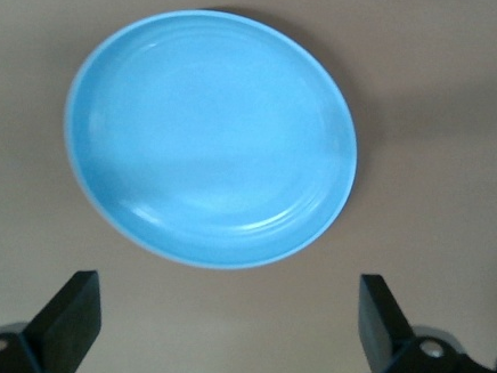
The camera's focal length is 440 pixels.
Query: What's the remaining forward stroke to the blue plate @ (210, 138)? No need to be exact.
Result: About 16 centimetres.
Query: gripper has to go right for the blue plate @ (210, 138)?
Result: no
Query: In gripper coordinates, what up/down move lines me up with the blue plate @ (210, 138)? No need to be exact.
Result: 3 centimetres up.
